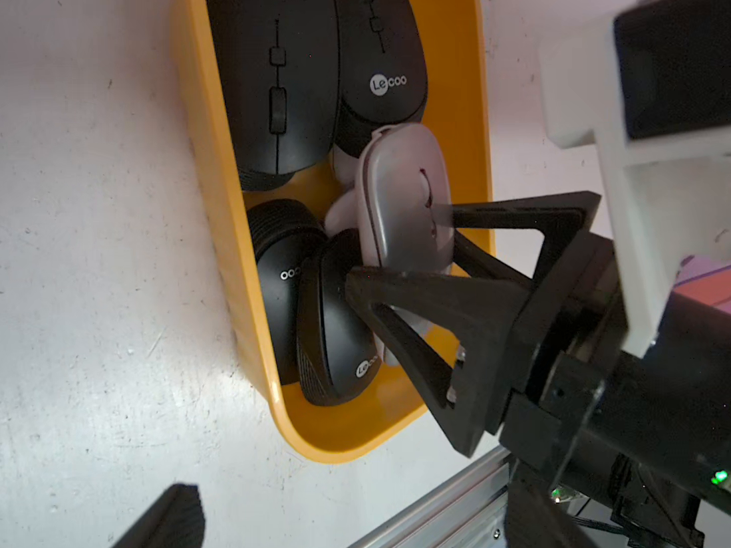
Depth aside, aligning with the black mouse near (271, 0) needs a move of 3.1 centimeters to the left and 9.4 centimeters up.
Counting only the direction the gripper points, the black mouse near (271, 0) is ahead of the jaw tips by 13.9 centimeters.
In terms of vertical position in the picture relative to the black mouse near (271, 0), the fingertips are further down.
